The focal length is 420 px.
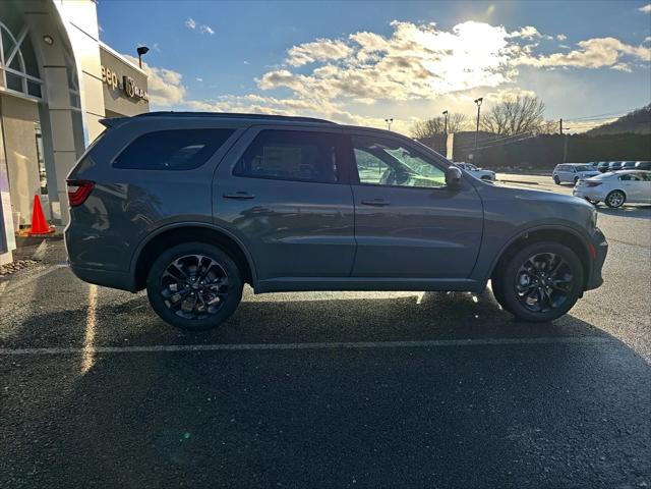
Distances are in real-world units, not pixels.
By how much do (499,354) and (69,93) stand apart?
1014 cm

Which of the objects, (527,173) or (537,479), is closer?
(537,479)

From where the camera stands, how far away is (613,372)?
3.32 m

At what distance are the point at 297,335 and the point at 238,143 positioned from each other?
1.89 m

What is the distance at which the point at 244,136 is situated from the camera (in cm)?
388

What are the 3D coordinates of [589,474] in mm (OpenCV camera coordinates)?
(1421, 1235, 2242)

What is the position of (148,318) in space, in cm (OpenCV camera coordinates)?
(-186, 77, 436)

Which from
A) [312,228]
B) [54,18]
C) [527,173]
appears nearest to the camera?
[312,228]

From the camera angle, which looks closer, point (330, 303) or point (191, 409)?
point (191, 409)

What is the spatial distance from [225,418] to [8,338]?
254 cm

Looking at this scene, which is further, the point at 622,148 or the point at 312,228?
the point at 622,148

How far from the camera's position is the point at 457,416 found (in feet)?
9.02

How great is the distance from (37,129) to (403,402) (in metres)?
11.2

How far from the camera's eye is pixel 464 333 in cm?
405

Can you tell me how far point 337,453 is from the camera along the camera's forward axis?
7.79 feet

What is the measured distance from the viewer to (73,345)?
3.70 meters

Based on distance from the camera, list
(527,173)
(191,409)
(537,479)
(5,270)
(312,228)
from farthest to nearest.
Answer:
1. (527,173)
2. (5,270)
3. (312,228)
4. (191,409)
5. (537,479)

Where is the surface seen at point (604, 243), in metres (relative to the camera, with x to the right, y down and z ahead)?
(2.85, -0.01, 4.25)

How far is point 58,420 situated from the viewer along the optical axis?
2637 millimetres

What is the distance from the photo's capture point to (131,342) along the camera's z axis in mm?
3777

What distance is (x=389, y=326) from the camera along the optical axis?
4230 mm

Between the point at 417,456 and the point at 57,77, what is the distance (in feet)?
34.6

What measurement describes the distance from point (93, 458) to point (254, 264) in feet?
6.45
